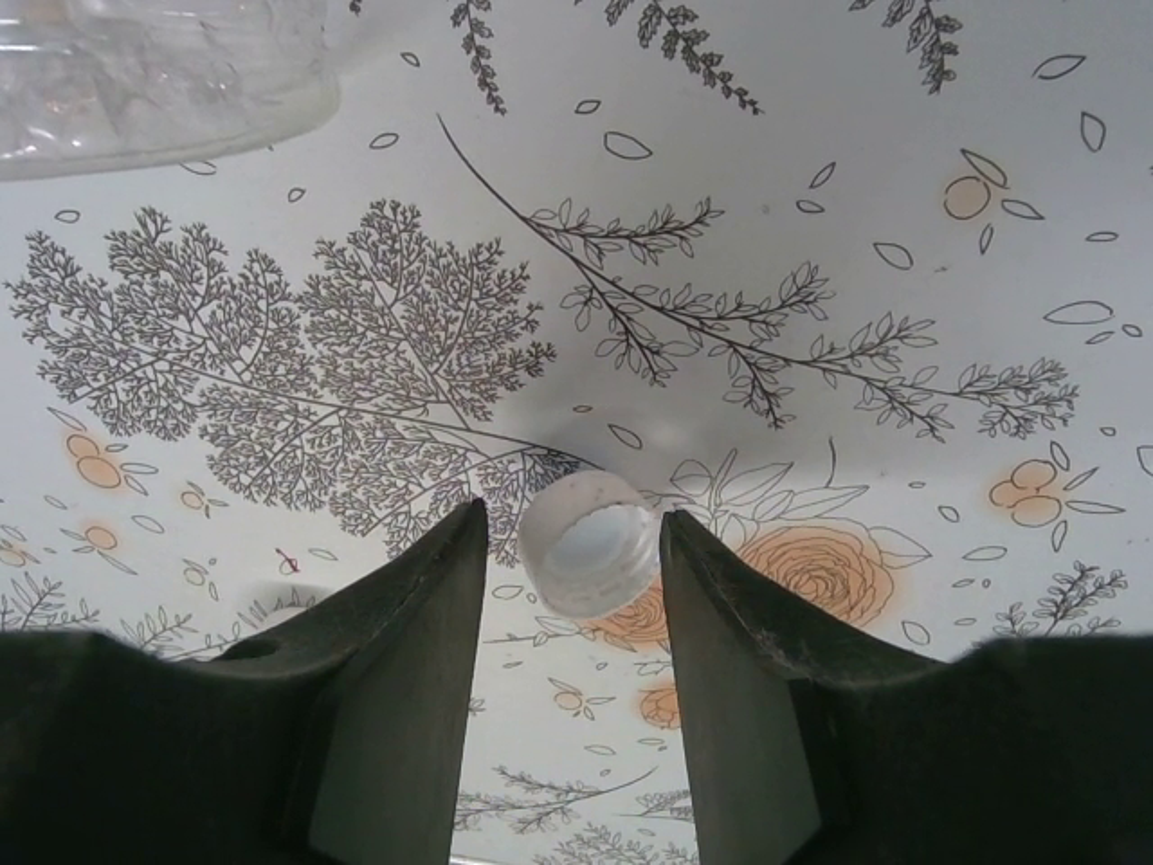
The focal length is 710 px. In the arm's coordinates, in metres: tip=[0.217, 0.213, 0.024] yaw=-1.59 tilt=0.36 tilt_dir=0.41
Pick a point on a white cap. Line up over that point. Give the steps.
White cap: pixel (590, 541)
Spot straight below the gripper: (571, 520)
Offset right in the image: about 0.004 m
Offset up in the image: about -0.003 m
Image right, in the arm's axes = (cos(yaw), sin(yaw)) = (cos(-1.59), sin(-1.59)) = (-0.019, -1.000)
Image up, in the arm's axes = (-sin(yaw), cos(yaw)) = (1.000, -0.019)
Move = offset right * image right + offset up * image up = 0.004 * (-0.019, -1.000) + (-0.003) * (1.000, -0.019) = (-0.003, -0.004) m
Target = tip + move = (0.217, 0.213) + (-0.003, -0.004) = (0.214, 0.209) m
Distance to move = sqrt((-0.003)^2 + (-0.004)^2) = 0.005 m
Lined up before moving (within 0.02 m)? 0.005 < 0.02, so yes
